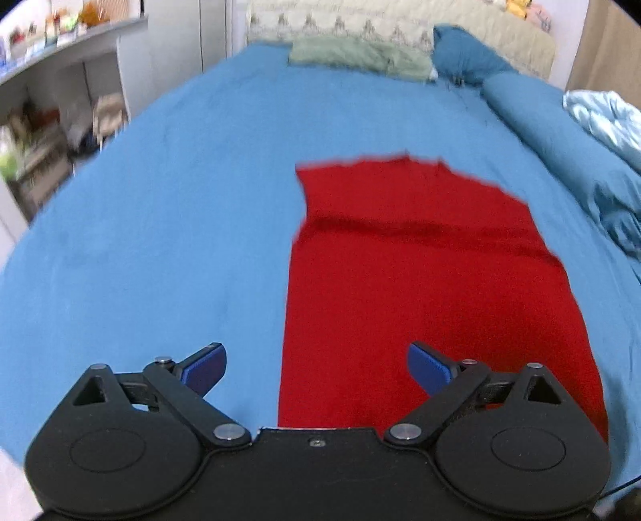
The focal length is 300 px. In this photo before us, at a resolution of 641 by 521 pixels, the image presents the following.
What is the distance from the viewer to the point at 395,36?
114.1 cm

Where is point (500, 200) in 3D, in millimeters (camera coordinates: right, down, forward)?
(347, -148, 479)

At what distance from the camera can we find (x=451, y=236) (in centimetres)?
40.2

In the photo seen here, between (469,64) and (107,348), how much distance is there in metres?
1.688

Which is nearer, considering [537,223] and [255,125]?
[537,223]

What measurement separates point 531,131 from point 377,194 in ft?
2.343

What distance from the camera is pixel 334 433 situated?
6.3 centimetres

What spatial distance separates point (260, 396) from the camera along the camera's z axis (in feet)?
0.813

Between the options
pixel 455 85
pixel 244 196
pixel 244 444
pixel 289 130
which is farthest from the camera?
pixel 455 85

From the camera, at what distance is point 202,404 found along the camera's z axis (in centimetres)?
7.2

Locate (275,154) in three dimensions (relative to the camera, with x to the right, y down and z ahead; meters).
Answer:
(-0.075, -0.222, 0.500)

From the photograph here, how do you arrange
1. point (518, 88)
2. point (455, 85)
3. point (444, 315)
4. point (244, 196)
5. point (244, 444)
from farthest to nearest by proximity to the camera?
point (455, 85) → point (518, 88) → point (244, 196) → point (444, 315) → point (244, 444)

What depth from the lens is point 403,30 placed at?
1.112 m

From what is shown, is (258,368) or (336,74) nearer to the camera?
(258,368)

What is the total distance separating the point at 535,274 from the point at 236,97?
788 millimetres

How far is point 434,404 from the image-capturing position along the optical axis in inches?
2.84

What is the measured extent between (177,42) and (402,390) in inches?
56.30

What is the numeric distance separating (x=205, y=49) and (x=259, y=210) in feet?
4.502

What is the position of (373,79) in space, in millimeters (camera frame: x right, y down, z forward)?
(208, -735, 921)

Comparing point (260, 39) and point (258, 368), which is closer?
point (258, 368)

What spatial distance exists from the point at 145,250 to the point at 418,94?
100.5 cm

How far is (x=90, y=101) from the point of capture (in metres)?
0.734

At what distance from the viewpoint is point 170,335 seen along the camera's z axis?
0.890 feet
